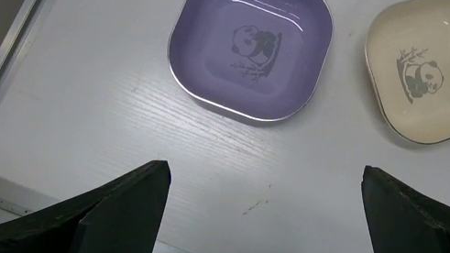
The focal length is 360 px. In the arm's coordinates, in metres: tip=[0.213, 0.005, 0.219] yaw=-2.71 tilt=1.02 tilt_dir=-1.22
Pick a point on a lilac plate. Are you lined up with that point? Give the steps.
Lilac plate: pixel (250, 41)
Where the gripper would land if it went straight down: (243, 177)
Offset right in the picture ≈ 0.004 m
Offset up in the picture ≈ 0.137 m
Picture right, in the arm's axes = (cos(yaw), sin(yaw)) = (cos(-2.71), sin(-2.71)) = (-0.908, -0.418)
Picture up, in the arm's axes = (-sin(yaw), cos(yaw)) = (0.418, -0.908)
Move = offset right × picture right + offset up × picture up = 0.004 × (-0.908, -0.418) + 0.137 × (0.418, -0.908) = (0.054, -0.126) m
Goal = tip + move = (0.213, 0.005) + (0.054, -0.126) = (0.267, -0.121) m
Distance to move = √(0.054² + (-0.126)²) = 0.137 m
Lined up (within 0.02 m)? 0.137 ≥ 0.02, so no
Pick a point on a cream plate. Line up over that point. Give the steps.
Cream plate: pixel (437, 67)
Where the gripper would land if it went straight down: (243, 177)
Offset right in the picture ≈ 0.206 m
Offset up in the picture ≈ 0.121 m
Picture right, in the arm's axes = (cos(yaw), sin(yaw)) = (cos(-2.71), sin(-2.71)) = (-0.908, -0.418)
Picture up, in the arm's axes = (-sin(yaw), cos(yaw)) = (0.418, -0.908)
Move = offset right × picture right + offset up × picture up = 0.206 × (-0.908, -0.418) + 0.121 × (0.418, -0.908) = (-0.136, -0.196) m
Goal = tip + move = (0.213, 0.005) + (-0.136, -0.196) = (0.077, -0.191) m
Distance to move = √((-0.136)² + (-0.196)²) = 0.239 m
Lined up before moving (within 0.02 m)? 0.239 ≥ 0.02, so no
